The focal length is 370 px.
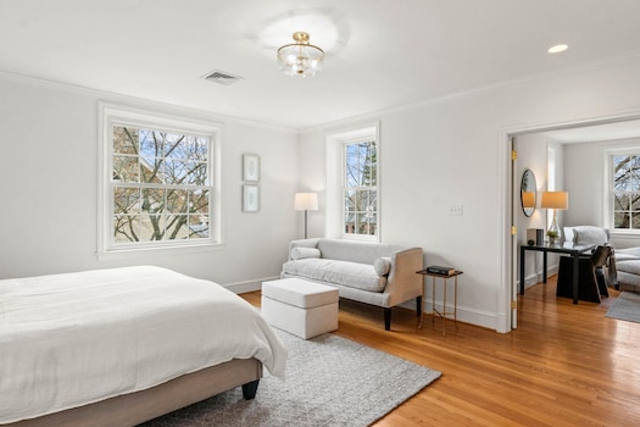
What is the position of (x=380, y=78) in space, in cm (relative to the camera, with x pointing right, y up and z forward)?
(59, 129, 355)

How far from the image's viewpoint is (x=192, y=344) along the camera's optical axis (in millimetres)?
2120

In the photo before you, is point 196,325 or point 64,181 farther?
point 64,181

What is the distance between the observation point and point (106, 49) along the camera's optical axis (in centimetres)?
291

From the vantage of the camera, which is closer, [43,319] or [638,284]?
[43,319]

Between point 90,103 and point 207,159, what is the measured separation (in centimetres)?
152

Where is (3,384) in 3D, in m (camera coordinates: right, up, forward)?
(-1.34, -0.72, 1.61)

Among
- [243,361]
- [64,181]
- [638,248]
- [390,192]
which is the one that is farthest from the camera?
[638,248]

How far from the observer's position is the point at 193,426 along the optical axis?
218cm

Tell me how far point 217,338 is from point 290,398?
677 mm

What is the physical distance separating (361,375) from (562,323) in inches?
102

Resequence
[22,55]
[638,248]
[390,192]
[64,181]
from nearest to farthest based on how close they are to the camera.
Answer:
1. [22,55]
2. [64,181]
3. [390,192]
4. [638,248]

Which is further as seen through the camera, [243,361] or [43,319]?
[243,361]

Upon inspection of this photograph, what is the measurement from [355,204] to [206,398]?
3776 millimetres

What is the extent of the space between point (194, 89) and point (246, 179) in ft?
5.36

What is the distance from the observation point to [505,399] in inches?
97.2

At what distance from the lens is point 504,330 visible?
3.72 metres

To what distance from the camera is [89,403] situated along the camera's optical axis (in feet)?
5.87

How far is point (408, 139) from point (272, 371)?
3124 millimetres

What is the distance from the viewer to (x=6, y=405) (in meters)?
1.60

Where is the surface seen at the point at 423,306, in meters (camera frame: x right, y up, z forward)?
(1.21, -1.08, 4.38)

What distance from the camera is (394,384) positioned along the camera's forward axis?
2.65 m

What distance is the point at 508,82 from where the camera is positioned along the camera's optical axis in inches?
140
